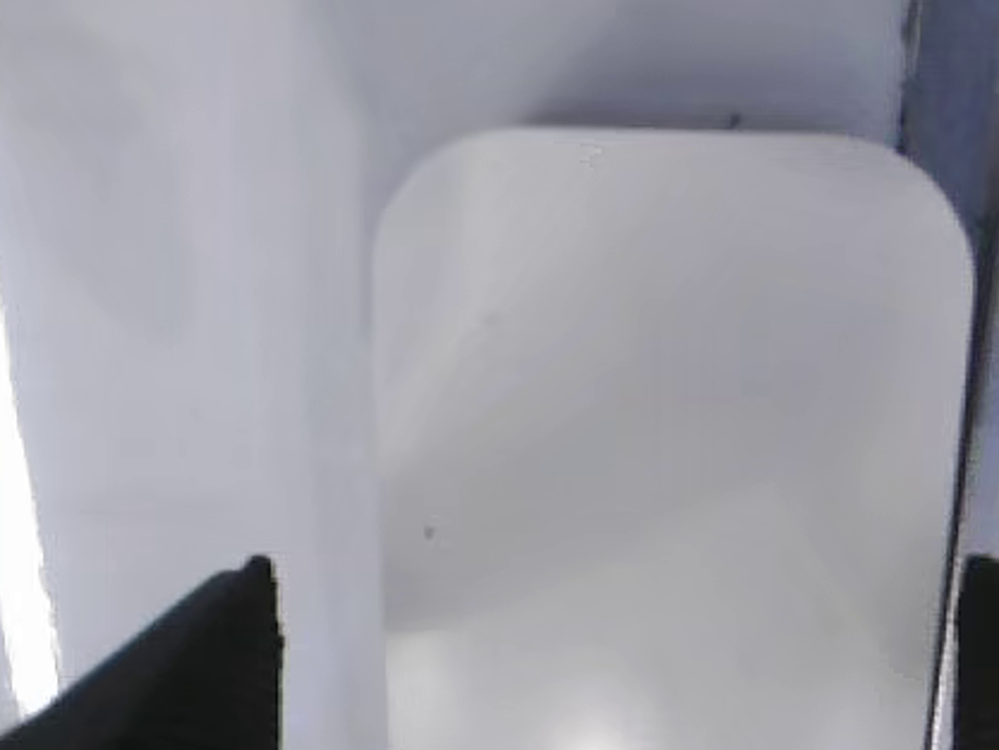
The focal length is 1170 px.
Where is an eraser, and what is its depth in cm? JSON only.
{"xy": [664, 389], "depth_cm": 11.8}
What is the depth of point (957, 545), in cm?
16.3
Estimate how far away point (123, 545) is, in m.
0.17
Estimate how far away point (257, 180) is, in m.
0.14
